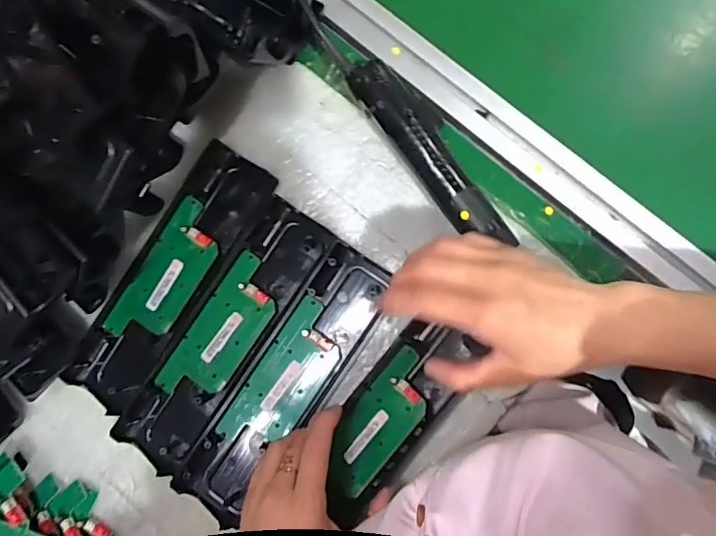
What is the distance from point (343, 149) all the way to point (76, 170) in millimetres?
212

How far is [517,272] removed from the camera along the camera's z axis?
312 mm

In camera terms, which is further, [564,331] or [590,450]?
[564,331]

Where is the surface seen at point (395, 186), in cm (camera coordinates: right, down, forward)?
(3.2, -7.1, 44.9)

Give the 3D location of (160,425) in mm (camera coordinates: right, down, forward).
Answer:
(-171, 137, 444)

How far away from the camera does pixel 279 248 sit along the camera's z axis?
450mm

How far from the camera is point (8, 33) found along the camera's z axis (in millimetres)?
352

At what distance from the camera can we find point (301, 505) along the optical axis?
342 millimetres

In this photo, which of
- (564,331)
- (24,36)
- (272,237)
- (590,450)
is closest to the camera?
(590,450)

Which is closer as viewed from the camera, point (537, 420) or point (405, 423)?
point (405, 423)

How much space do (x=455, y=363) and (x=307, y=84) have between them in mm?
288

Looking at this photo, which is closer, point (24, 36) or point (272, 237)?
point (24, 36)

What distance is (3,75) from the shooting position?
1.142ft

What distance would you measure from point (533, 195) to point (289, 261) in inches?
8.62

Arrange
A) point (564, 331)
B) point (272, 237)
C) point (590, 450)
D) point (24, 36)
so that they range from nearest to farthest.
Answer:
1. point (590, 450)
2. point (564, 331)
3. point (24, 36)
4. point (272, 237)

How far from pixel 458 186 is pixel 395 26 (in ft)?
0.560

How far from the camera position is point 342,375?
432 mm

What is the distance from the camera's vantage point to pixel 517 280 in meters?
0.306

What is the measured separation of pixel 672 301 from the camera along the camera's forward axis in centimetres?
30.6

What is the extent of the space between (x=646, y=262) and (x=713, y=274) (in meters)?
0.049

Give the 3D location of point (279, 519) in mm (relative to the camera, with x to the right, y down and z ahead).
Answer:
(-52, 167, 338)

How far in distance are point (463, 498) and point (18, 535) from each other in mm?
376

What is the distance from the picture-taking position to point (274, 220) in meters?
0.446
